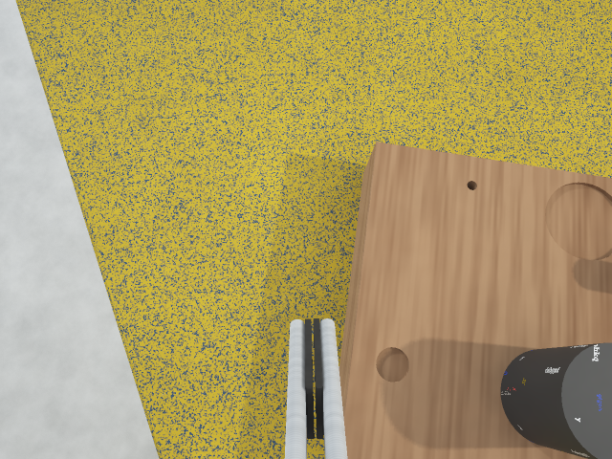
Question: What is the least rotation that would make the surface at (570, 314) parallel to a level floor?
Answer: Roughly 0°.

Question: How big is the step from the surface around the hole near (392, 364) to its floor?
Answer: Roughly 0.4 cm.

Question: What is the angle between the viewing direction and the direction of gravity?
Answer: Roughly 16°.

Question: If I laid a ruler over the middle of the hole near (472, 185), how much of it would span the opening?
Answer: Roughly 0.6 cm.

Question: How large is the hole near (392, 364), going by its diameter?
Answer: Roughly 1.8 cm.

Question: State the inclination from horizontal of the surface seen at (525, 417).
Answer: Roughly 90°.

